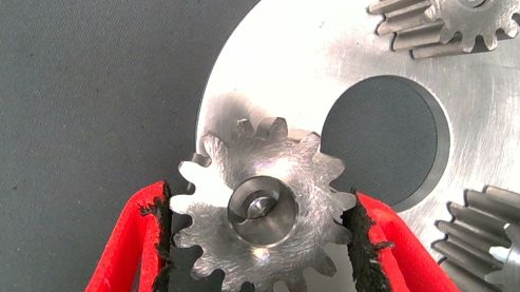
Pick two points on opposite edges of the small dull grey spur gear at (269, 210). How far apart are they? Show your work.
Physical size ≈ 3.7 cm
Opposite edges: (172, 197), (340, 221)
Size in the image = √((340 − 172)² + (221 − 197)²) = 170 px
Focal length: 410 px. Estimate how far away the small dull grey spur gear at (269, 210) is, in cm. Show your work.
Depth = focal length × physical size / size in the image = 410 × 3.7 / 170 = 8.9 cm
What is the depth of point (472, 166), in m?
0.156
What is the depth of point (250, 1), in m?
0.149
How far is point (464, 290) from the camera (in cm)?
14.2
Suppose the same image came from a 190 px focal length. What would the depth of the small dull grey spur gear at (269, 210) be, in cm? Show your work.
Depth = focal length × physical size / size in the image = 190 × 3.7 / 170 = 4.1 cm
